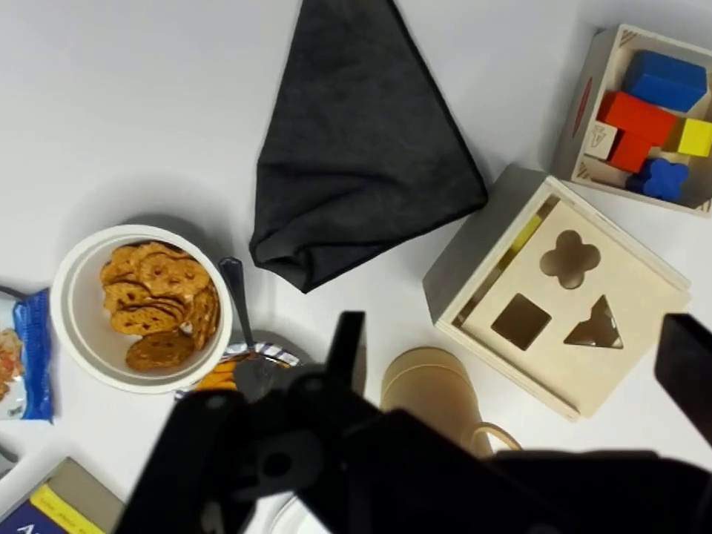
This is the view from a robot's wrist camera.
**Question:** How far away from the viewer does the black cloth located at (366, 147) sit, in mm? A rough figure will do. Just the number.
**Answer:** 506

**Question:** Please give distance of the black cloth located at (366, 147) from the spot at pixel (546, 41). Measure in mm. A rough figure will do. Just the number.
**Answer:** 191

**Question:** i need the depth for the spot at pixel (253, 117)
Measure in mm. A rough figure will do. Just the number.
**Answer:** 510

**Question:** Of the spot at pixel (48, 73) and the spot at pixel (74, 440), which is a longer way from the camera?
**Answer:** spot at pixel (74, 440)

